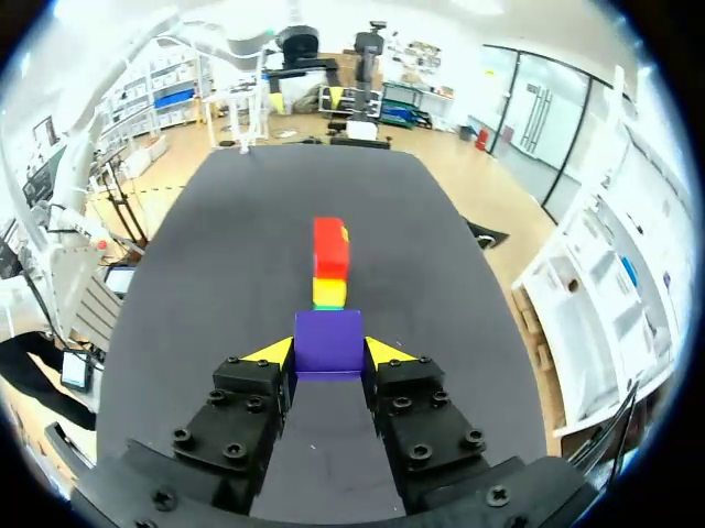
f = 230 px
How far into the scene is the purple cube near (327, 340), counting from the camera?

The camera is 4.2 in from the purple cube near (327, 340).

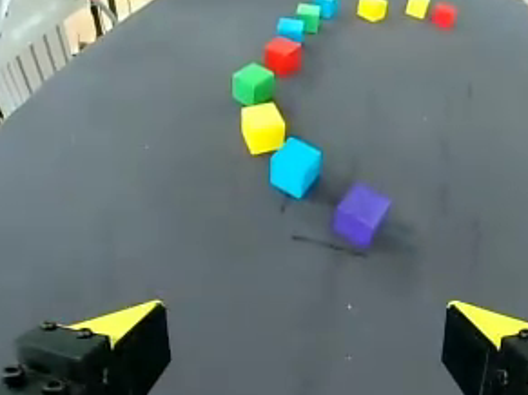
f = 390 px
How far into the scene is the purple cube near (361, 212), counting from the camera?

The camera is 10.6 in from the purple cube near (361, 212).

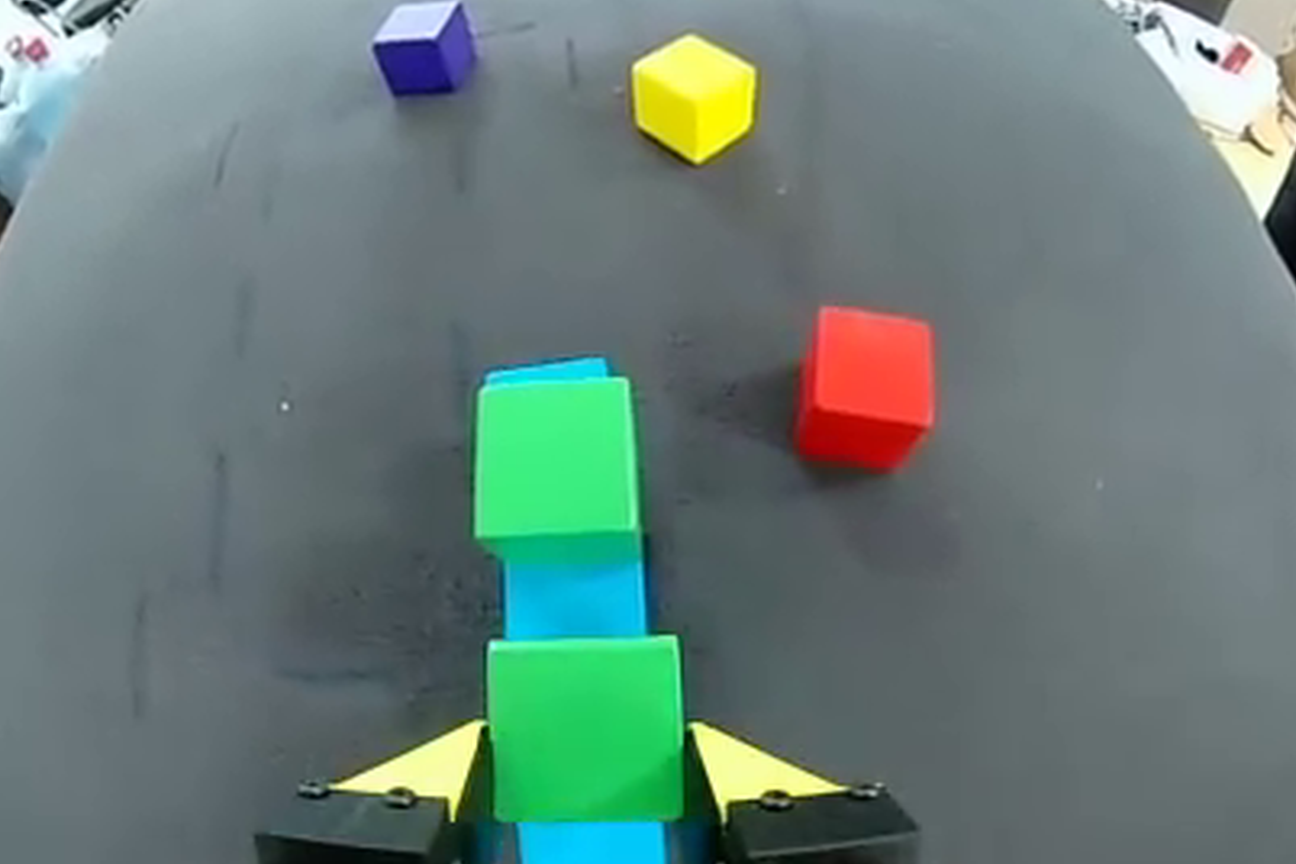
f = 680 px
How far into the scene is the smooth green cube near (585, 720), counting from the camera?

The camera is 4.0 in from the smooth green cube near (585, 720).

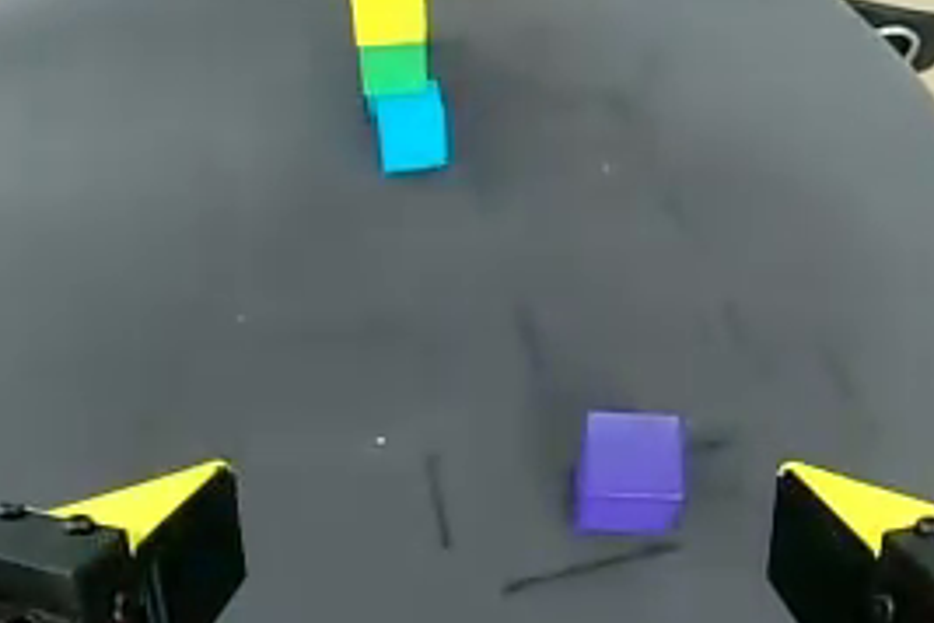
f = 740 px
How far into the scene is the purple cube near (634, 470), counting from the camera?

The camera is 8.2 in from the purple cube near (634, 470).

